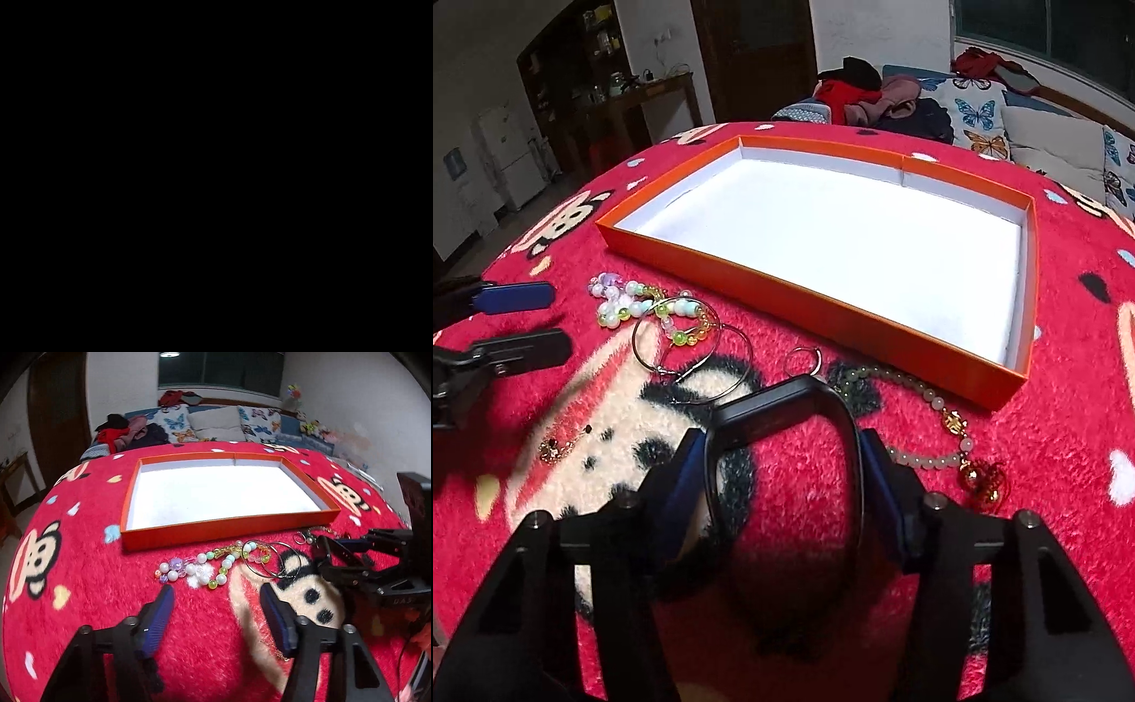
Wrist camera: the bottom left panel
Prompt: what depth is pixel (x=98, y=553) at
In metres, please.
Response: 0.16 m

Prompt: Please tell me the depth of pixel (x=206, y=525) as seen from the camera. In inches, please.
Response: 7 in

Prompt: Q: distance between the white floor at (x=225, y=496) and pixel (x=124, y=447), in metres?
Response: 1.28 m

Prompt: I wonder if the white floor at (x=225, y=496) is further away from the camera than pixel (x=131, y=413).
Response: no

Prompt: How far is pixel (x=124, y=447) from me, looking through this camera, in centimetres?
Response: 112 cm

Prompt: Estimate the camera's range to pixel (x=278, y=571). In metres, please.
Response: 0.17 m

